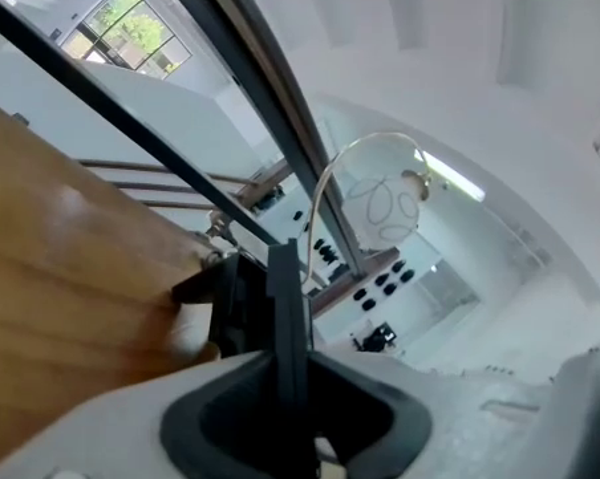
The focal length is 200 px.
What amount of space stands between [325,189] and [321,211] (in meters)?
0.098

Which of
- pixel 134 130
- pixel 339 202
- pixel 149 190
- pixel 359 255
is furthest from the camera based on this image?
pixel 149 190

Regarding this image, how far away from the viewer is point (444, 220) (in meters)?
2.914

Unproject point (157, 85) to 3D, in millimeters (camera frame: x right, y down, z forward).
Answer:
(-1028, -1178, 1089)

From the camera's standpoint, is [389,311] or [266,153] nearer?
[266,153]

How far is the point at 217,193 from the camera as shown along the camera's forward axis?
36.1cm

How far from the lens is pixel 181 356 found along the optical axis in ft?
0.476

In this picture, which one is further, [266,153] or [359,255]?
[266,153]

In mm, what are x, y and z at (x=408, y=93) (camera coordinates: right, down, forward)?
(1179, -1581, 1798)

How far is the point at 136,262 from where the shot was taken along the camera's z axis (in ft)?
0.524

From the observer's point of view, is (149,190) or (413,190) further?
(149,190)

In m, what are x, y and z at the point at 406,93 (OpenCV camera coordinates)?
(1.169, -1.587, 1.809)

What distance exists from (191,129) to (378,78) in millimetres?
2254

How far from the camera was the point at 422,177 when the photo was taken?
0.356 metres

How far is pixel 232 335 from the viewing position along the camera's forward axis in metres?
0.120

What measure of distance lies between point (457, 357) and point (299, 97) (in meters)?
4.966

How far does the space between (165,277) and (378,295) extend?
10.812 ft

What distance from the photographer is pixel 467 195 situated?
2.670m

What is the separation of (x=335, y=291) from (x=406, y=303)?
13.228ft

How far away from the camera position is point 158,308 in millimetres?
155

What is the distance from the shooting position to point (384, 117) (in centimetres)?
185.5

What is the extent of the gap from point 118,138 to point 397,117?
7.883 ft

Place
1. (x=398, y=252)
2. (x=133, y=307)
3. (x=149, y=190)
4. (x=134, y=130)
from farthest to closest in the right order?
1. (x=149, y=190)
2. (x=398, y=252)
3. (x=134, y=130)
4. (x=133, y=307)
